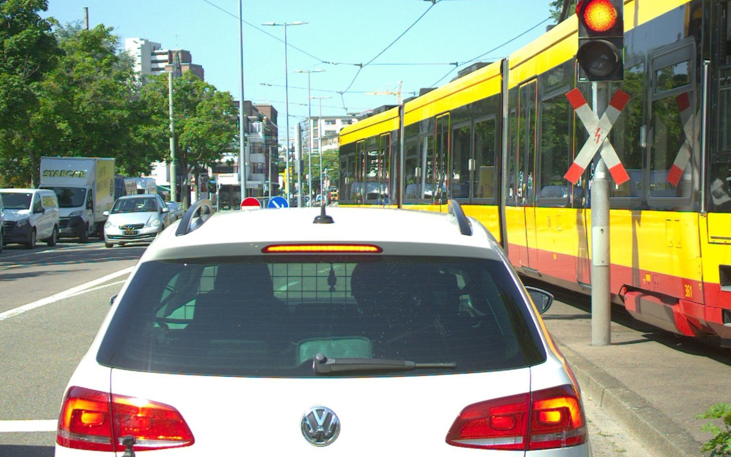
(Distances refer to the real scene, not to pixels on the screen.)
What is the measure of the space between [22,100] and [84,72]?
1027 cm

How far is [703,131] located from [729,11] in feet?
3.09

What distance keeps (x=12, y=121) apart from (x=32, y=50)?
2553mm

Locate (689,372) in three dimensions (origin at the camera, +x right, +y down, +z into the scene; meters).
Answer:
(2.40, 1.06, 11.88)

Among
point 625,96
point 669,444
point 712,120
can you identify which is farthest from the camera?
point 625,96

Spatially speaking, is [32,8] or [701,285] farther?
[32,8]

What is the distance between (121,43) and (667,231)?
62372 mm

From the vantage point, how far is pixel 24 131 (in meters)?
63.0

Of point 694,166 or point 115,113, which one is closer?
point 694,166

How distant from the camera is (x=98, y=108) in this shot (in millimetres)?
64068

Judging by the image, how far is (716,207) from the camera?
476 inches

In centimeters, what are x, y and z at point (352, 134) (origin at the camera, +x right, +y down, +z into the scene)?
(-37, -260, 4441)

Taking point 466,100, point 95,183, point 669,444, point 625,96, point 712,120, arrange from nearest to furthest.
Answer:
point 669,444
point 712,120
point 625,96
point 466,100
point 95,183

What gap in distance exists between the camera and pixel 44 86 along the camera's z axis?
54584 millimetres

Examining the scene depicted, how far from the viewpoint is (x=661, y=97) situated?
13971 mm

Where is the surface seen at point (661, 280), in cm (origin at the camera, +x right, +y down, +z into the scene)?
(251, 44, 1356)

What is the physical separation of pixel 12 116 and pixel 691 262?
45.1m

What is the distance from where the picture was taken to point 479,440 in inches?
177

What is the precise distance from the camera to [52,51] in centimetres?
5592

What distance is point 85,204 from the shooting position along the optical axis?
57.7 meters

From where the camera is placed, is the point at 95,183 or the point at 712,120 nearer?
the point at 712,120

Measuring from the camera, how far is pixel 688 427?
9254 mm

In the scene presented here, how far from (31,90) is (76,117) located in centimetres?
971
